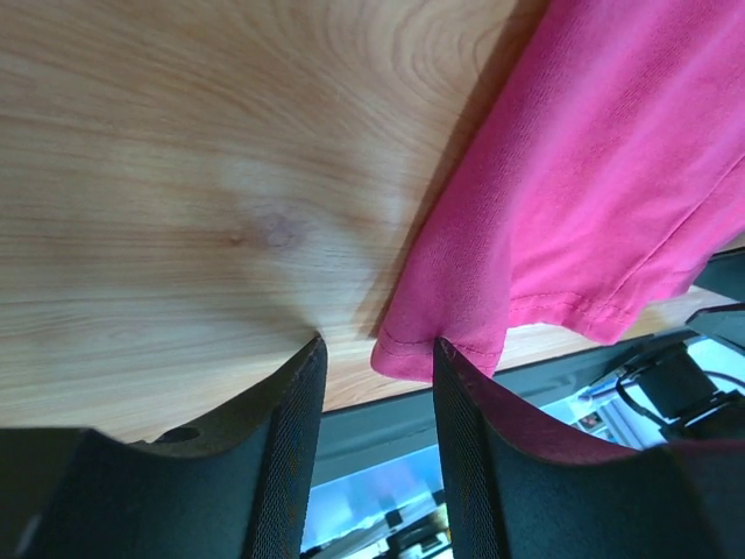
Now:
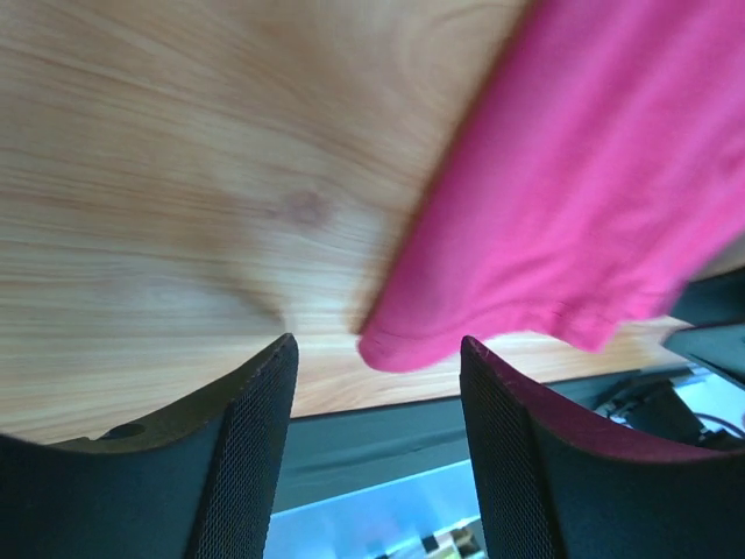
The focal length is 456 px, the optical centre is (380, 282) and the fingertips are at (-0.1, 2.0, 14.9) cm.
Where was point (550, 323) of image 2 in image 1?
[562, 314]
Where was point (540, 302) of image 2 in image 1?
[553, 294]
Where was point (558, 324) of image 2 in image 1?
[570, 315]
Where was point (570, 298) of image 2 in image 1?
[586, 289]
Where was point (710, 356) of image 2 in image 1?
[736, 338]
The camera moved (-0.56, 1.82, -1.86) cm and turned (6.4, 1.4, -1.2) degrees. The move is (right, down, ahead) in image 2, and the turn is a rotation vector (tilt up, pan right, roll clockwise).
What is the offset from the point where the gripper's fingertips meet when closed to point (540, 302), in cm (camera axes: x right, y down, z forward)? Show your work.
In image 1: (553, 294)
Lens distortion: small
Without the rotation = (553, 294) rotated by (-6.4, -1.4, 1.2) degrees = (541, 349)
Disparity in y = 349 − 302 = 47 px
Pixels from centre = 349 − 282 = 67 px
Depth = (focal length × move down − pixels from centre × move ahead) / disparity = (456 × 1.82 − 67 × (-1.86)) / 47 = (829.92 − (-124.62)) / 47 = 954.54 / 47 = 20.3 cm
Right of the camera = (x − centre x) × depth / focal length = (540 − 380) × 20.3 / 456 = 7.1 cm
Down from the camera = (y − centre y) × depth / focal length = (302 − 282) × 20.3 / 456 = 0.9 cm
From the fingertips = (right, down, depth) − fingertips = (7.1, 0.9, 20.3) − (-0.1, 2.0, 14.9) = (7.2, -1.1, 5.4) cm
Between the fingers? no
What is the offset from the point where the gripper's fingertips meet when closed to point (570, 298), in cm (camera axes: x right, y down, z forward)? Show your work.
In image 1: (586, 289)
Lens distortion: small
Without the rotation = (586, 289) rotated by (-6.4, -1.4, 1.2) degrees = (574, 344)
Disparity in y = 344 − 298 = 46 px
Pixels from centre = 344 − 282 = 62 px
Depth = (focal length × move down − pixels from centre × move ahead) / disparity = (456 × 1.82 − 62 × (-1.86)) / 46 = (829.92 − (-115.32)) / 46 = 945.24 / 46 = 20.5 cm
Right of the camera = (x − centre x) × depth / focal length = (570 − 380) × 20.5 / 456 = 8.5 cm
Down from the camera = (y − centre y) × depth / focal length = (298 − 282) × 20.5 / 456 = 0.7 cm
From the fingertips = (right, down, depth) − fingertips = (8.5, 0.7, 20.5) − (-0.1, 2.0, 14.9) = (8.6, -1.3, 5.6) cm
Between the fingers? no
